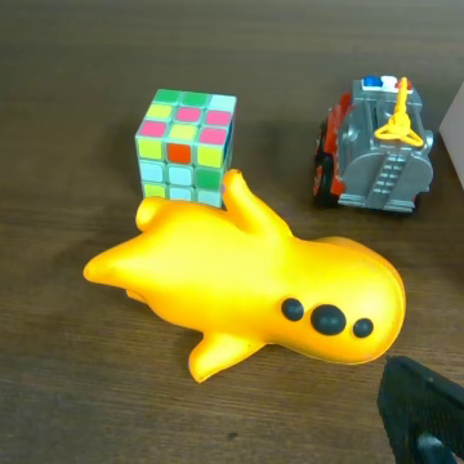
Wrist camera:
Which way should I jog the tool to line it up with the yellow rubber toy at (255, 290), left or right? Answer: Right
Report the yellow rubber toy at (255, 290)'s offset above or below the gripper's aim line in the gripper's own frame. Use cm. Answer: Down 3.3 centimeters
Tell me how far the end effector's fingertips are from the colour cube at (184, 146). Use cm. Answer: Approx. 17.9 centimeters
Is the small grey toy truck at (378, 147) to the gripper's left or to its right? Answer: Right
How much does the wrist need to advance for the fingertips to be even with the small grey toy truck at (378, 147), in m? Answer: Approx. 0.151 meters
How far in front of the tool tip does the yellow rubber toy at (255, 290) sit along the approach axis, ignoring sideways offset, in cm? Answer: Approx. 8.5 centimeters
